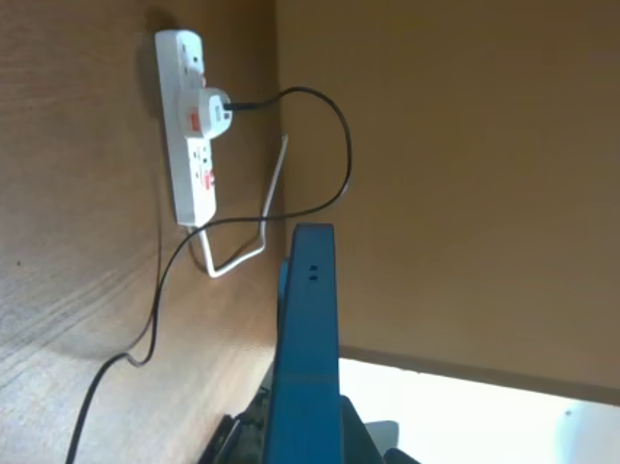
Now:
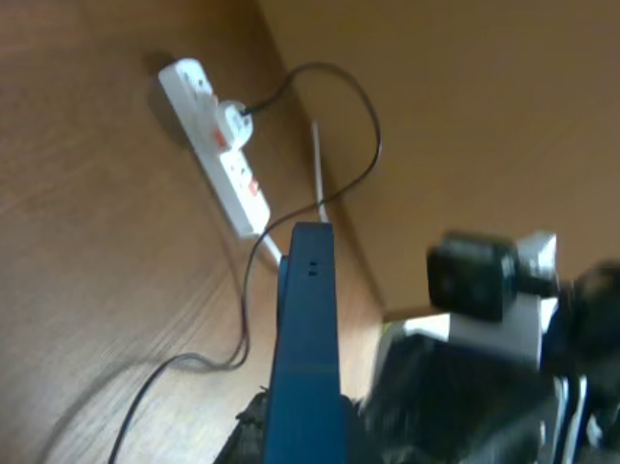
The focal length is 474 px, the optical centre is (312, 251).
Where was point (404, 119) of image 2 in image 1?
[370, 167]
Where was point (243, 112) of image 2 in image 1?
[226, 106]
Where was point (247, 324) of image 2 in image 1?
[157, 313]
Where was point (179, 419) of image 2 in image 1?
[50, 396]
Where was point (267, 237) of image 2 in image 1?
[203, 232]
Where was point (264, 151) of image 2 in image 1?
[232, 149]
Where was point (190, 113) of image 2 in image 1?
[174, 86]
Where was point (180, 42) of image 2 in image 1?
[189, 13]
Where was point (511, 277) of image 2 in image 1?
moved
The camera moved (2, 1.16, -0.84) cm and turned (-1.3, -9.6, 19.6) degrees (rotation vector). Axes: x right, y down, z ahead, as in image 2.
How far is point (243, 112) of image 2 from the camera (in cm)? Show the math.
Same point in image 1: (226, 106)
Lens distortion: small
Corrected for the turn = (226, 106) rotated by (1.3, 9.6, -19.6) degrees = (260, 121)
Shift in x = 260 - 243 = 17 px
Pixels from centre = 260 - 312 = -52 px
Depth = (focal length * move right - pixels from centre * move ahead) / shift = (474 * 2 - (-52) * (-0.84)) / 17 = (948 - 43.68) / 17 = 904.32 / 17 = 53.2 cm
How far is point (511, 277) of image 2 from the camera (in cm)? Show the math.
Same point in image 1: it moved, so can't triangulate
Depth by eye ~ 23.6 cm
